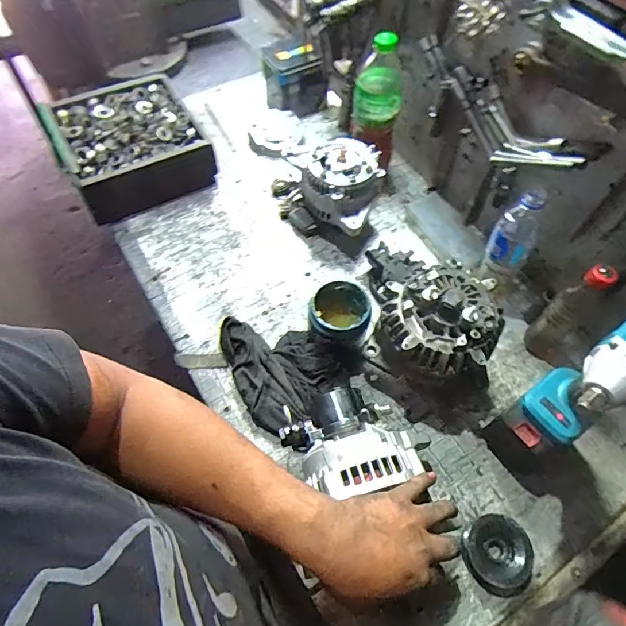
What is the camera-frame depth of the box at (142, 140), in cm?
84.8
